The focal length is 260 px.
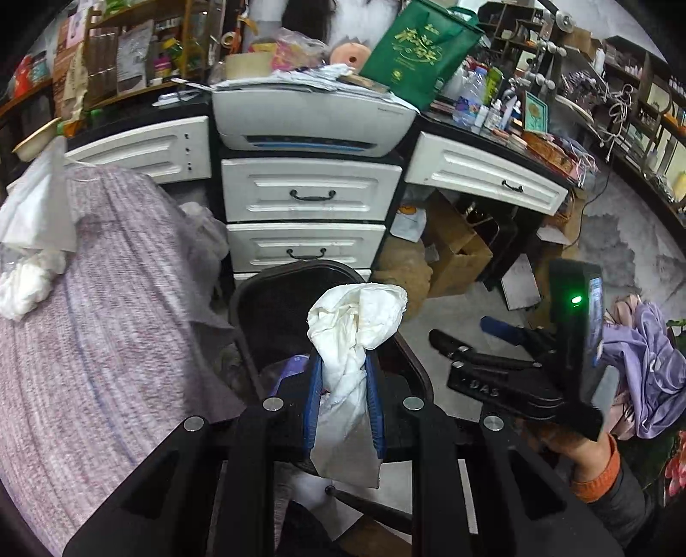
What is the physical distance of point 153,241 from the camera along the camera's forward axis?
174mm

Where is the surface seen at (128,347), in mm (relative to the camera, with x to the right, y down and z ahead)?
(-132, 37, 118)

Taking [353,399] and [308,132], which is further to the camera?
[308,132]

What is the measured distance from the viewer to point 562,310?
11.6 centimetres

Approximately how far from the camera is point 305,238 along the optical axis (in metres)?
0.695

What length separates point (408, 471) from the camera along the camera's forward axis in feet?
2.242

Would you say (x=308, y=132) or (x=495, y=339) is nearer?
(x=308, y=132)

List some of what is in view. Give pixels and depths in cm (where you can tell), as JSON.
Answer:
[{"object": "purple cloth", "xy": [107, 343]}, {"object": "crumpled white tissue", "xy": [356, 317], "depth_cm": 11.9}, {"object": "white plastic bag", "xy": [39, 206]}, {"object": "dark trash bin", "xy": [275, 279], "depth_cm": 39.6}, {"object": "printer", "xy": [309, 120], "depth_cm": 43.1}]

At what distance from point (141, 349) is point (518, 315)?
1551mm

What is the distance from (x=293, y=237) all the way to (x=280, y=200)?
0.114 metres

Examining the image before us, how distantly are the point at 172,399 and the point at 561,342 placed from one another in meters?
0.225

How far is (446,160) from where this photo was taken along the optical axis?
1.954ft

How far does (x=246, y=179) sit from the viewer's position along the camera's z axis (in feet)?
1.750

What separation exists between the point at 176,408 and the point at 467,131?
2.452ft

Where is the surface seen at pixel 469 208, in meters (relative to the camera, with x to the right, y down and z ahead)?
(0.595, -0.375, 1.108)

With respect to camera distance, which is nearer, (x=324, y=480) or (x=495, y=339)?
(x=324, y=480)

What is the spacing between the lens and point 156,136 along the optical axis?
1.226 feet

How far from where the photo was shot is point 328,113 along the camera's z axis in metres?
0.423
